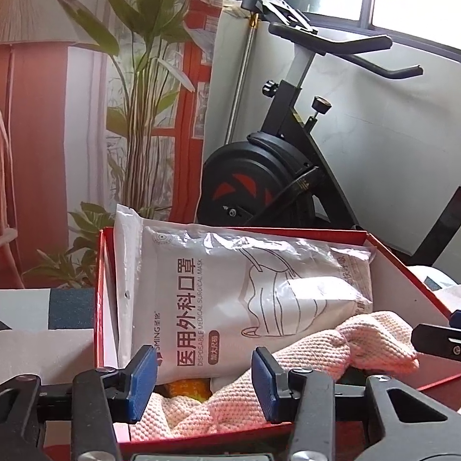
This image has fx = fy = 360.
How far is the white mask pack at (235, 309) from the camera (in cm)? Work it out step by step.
Real span ≈ 14.4 cm
Opposite edges: (225, 377), (248, 232)
Span in pixels = √((248 - 225)² + (377 - 232)²) = 147 px
Distance = focal length · real span / span in pixels = 360 · 14.4 / 147 = 35.3 cm
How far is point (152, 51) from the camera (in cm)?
65.2
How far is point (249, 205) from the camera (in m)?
1.167
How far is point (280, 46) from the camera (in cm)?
115.6
